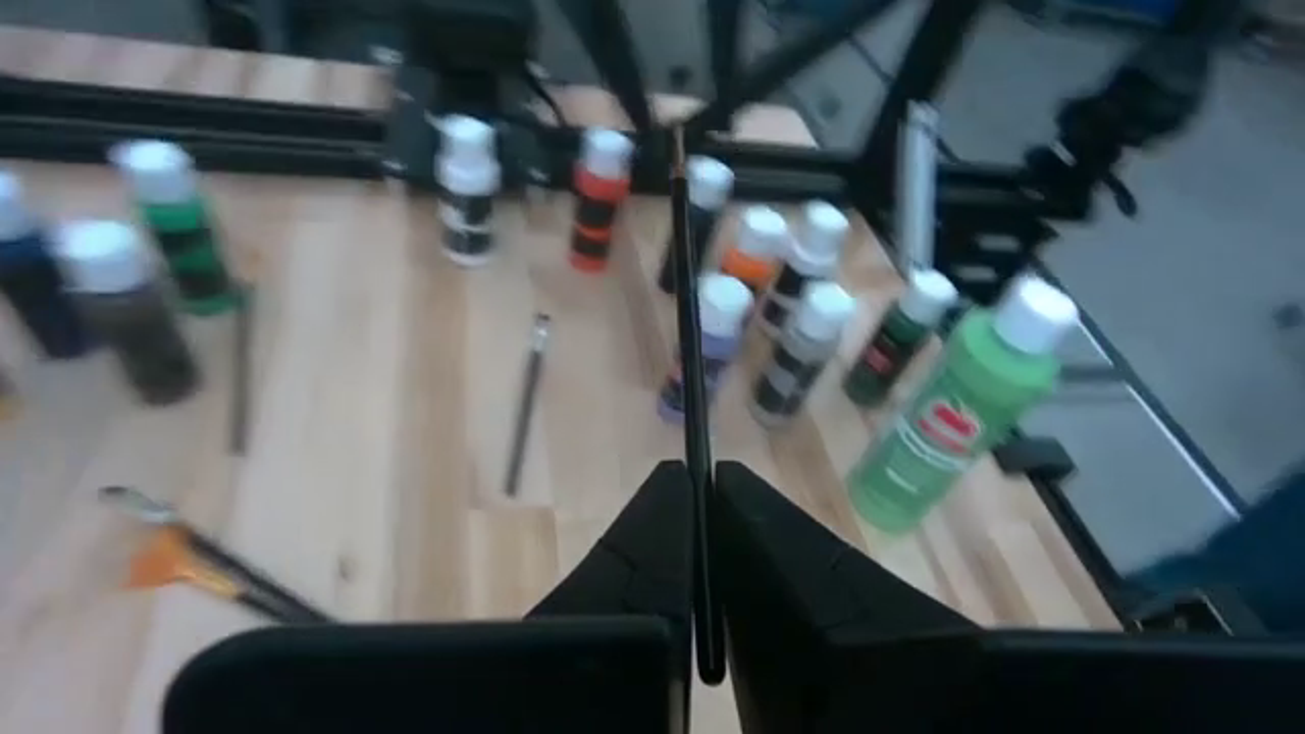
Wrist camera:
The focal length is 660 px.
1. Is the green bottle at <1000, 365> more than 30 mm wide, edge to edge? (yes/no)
Yes
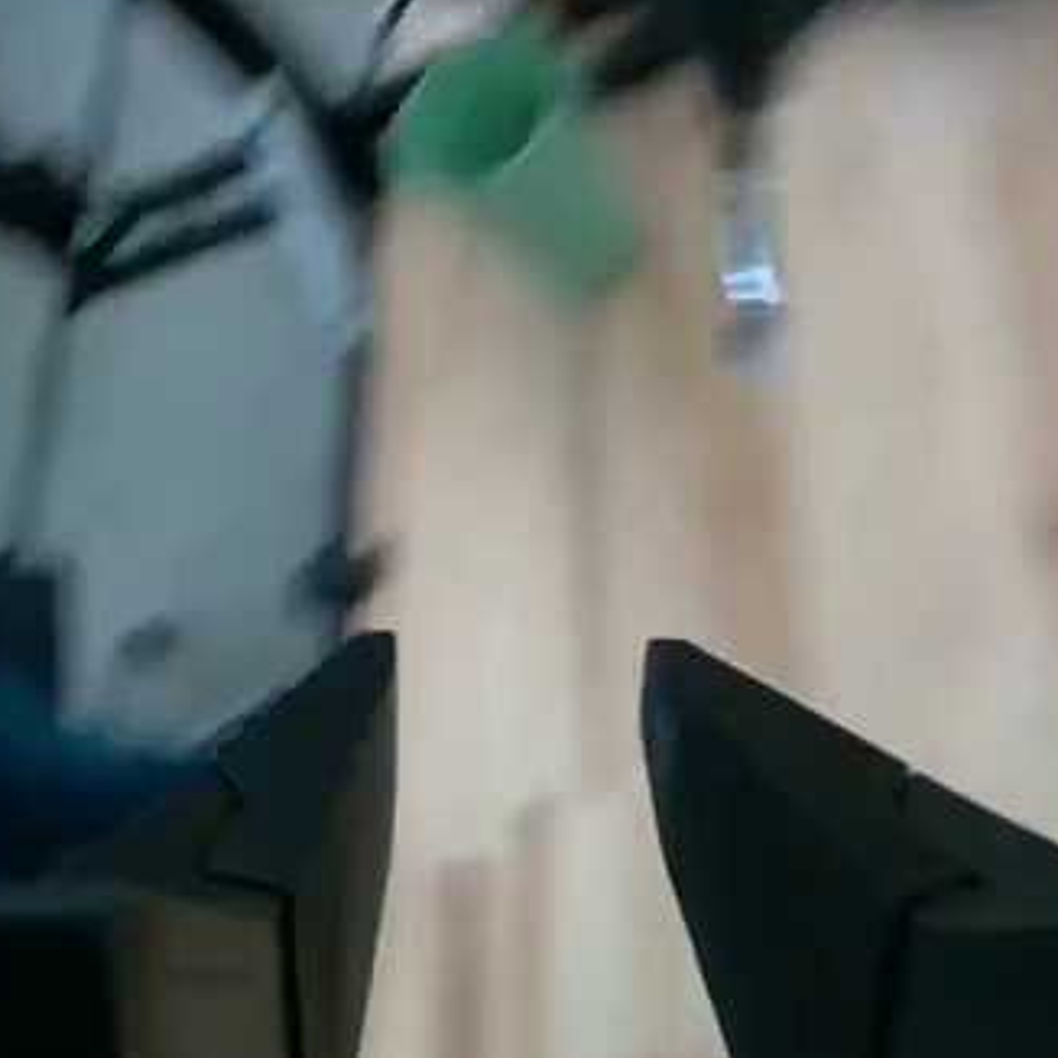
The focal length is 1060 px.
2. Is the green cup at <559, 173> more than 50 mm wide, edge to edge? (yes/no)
Yes
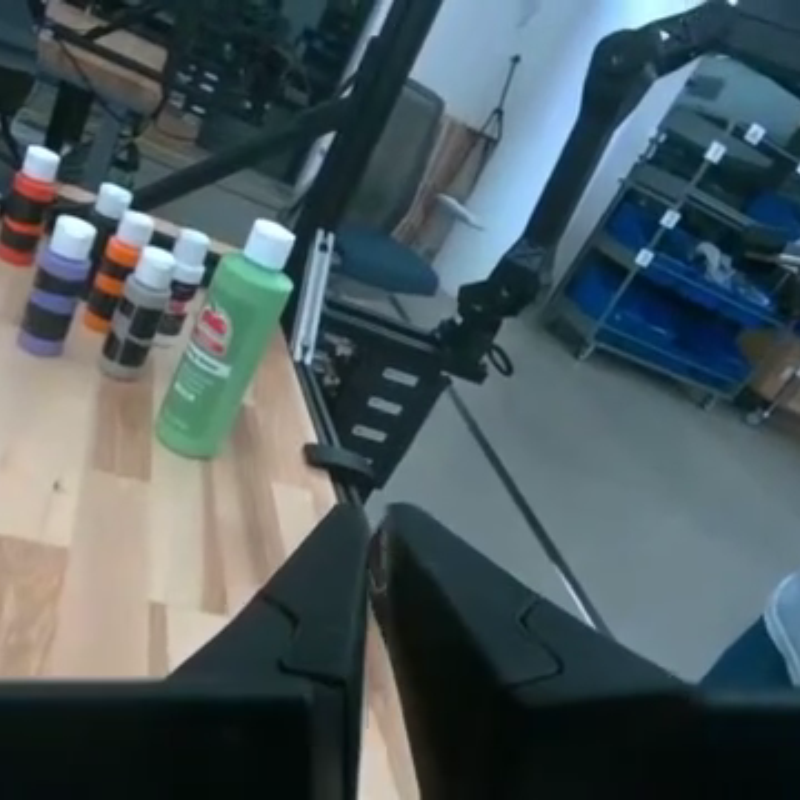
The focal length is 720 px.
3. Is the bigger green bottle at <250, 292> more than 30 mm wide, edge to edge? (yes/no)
Yes
